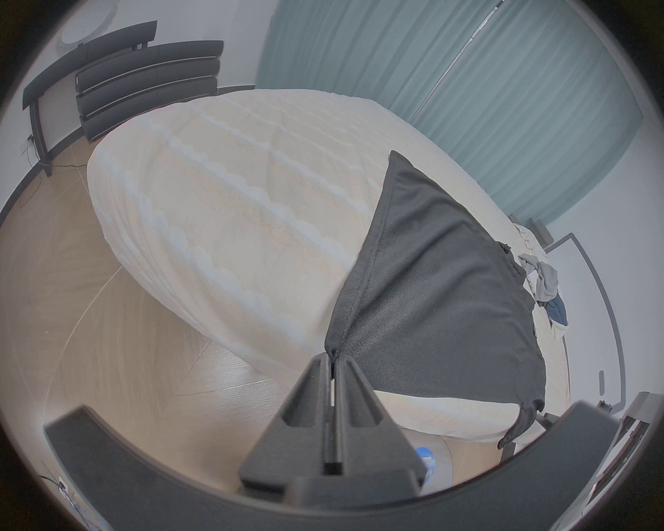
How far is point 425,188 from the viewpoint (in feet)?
1.046

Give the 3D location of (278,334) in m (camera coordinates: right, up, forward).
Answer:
(-0.039, -0.052, 0.126)

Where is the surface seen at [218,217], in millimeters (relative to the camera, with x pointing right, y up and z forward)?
(-93, 39, 130)

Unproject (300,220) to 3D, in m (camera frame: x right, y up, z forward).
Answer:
(-0.028, 0.041, 0.161)

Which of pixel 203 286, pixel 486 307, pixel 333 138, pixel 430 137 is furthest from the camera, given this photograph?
pixel 430 137

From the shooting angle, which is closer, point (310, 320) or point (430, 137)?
point (310, 320)

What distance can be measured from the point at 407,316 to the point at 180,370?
1.819ft

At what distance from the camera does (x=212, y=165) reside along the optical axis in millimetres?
150

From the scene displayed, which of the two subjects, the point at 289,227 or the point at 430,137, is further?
the point at 430,137

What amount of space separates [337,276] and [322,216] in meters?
0.063

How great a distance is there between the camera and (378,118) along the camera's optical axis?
0.588 m

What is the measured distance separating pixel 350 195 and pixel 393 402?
0.222 metres

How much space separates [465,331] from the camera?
168 mm

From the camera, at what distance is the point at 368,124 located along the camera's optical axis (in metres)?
0.448

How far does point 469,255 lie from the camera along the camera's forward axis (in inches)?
10.18

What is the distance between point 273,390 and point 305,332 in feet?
1.458

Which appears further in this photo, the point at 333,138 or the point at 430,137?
the point at 430,137

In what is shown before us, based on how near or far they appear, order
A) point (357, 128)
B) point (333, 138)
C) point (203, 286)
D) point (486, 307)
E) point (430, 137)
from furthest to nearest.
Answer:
point (430, 137)
point (357, 128)
point (333, 138)
point (486, 307)
point (203, 286)

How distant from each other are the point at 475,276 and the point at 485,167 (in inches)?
64.22

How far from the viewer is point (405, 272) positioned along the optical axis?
174mm

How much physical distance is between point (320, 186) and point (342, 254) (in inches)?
3.53

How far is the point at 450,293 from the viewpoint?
18.7cm

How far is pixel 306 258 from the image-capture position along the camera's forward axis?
0.479 ft
